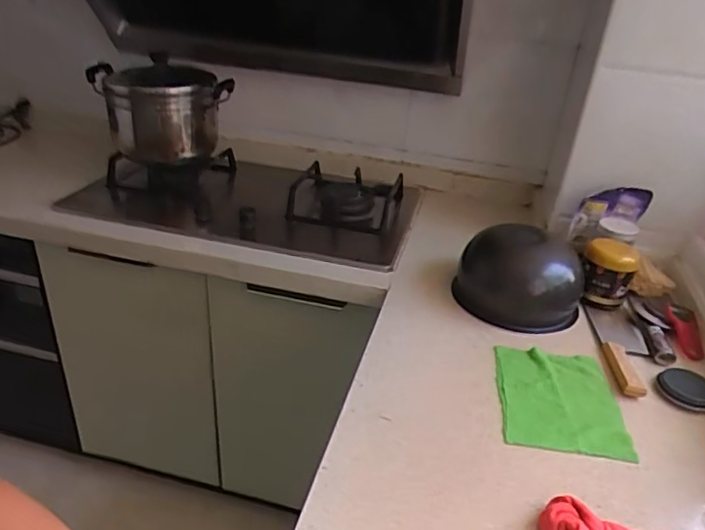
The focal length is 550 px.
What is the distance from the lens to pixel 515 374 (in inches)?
32.56

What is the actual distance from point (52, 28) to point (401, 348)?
4.298 ft

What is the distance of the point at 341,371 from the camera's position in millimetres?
1163

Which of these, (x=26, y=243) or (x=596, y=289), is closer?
(x=596, y=289)

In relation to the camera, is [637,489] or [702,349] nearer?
[637,489]

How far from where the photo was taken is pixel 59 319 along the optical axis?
4.366 feet

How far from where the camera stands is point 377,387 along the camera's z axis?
79.7cm

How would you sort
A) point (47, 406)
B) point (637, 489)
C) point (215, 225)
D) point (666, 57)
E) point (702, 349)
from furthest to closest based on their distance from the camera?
point (47, 406), point (215, 225), point (666, 57), point (702, 349), point (637, 489)

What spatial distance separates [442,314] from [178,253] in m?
0.531

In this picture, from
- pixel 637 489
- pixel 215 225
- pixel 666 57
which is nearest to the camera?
pixel 637 489

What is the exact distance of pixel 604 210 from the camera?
1.075m

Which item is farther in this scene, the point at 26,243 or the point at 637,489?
the point at 26,243

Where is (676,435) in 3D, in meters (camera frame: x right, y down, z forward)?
(0.440, 0.231, 0.751)

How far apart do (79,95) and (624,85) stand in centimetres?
144.5

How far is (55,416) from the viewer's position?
55.10 inches

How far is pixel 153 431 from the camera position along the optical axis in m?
1.411

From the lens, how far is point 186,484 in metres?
1.498

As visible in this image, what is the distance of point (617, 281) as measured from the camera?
3.198 ft

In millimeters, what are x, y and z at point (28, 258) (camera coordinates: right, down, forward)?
(-716, -14, 1223)

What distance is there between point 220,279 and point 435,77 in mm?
646

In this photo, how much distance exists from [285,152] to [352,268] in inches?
22.43

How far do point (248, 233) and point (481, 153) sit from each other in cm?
61.6

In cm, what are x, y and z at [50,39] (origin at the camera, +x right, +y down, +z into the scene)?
(-82.7, -61.7, 151.1)
